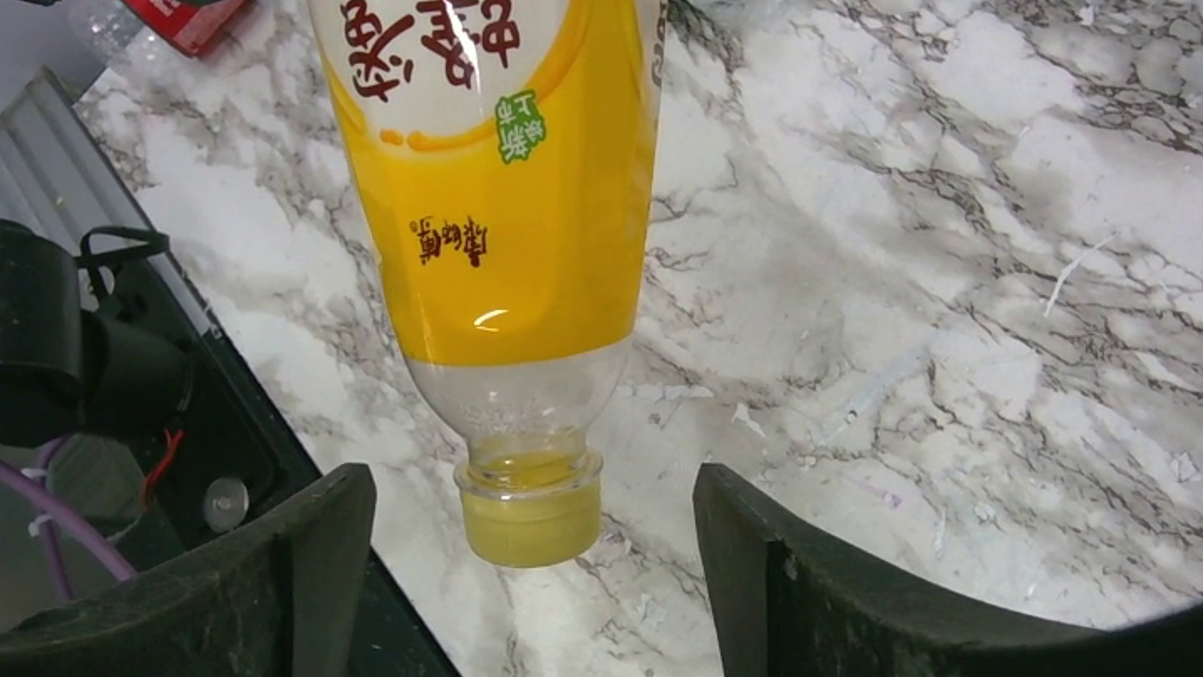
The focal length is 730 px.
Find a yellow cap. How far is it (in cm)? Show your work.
Location: (530, 533)
Edge pixels: (467, 531), (600, 519)
Size in pixels = √((600 - 467)² + (531 - 519)²) = 134 px
Physical size ≈ 2.7 cm
Depth = focal length × physical size / size in pixels = 730 × 2.7 / 134 = 14.7 cm
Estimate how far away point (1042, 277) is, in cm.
29.0
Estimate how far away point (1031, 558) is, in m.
0.272
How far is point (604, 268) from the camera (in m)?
0.126
